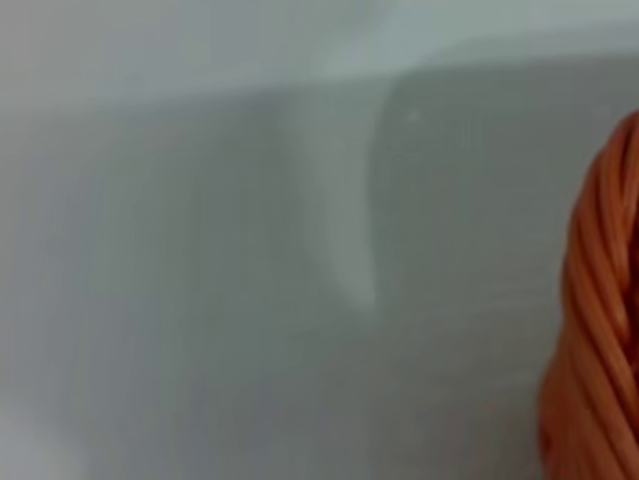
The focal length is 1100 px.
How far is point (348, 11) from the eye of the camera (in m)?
0.287

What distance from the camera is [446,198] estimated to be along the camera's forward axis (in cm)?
28.0

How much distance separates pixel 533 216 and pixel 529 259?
0.039ft

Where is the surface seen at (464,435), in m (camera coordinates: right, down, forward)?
(0.035, 0.047, 0.265)

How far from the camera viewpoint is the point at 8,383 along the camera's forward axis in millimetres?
251

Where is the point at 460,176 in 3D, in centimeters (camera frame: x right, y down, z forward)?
(3.6, -1.6, 28.2)

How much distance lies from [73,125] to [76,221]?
0.024 meters

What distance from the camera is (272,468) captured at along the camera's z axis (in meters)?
0.255

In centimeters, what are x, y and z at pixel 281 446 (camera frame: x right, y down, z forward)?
(-0.9, 4.8, 25.6)

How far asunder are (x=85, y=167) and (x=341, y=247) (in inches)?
2.51

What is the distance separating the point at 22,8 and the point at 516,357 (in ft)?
0.482

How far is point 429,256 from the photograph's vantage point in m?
0.275

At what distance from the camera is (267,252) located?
0.876 ft

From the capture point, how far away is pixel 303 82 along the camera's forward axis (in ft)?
0.917

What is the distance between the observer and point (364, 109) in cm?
28.1

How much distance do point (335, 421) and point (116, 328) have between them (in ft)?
0.182

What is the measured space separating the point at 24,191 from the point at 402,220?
0.091m

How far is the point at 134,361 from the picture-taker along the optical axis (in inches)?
10.06
